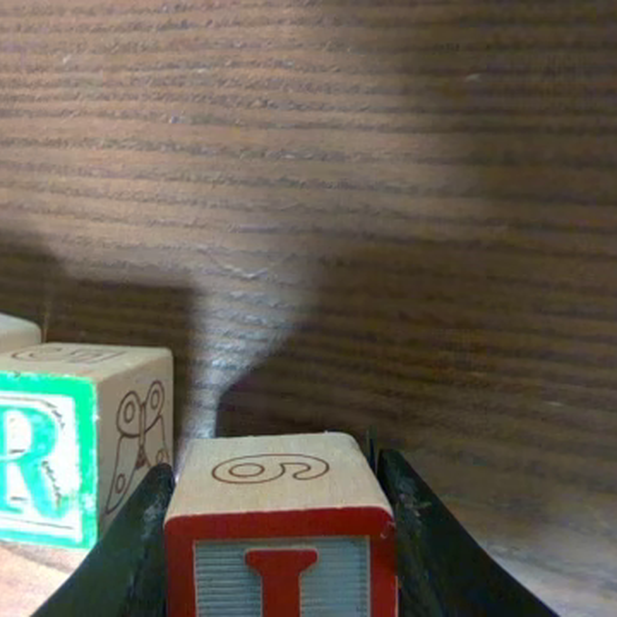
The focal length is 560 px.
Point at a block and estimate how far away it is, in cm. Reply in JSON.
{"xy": [280, 549], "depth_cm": 7.1}
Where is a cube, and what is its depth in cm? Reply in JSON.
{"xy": [55, 408], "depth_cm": 8.5}
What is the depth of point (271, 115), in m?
0.104
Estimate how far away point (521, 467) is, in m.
0.098
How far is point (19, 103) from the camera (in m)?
0.116
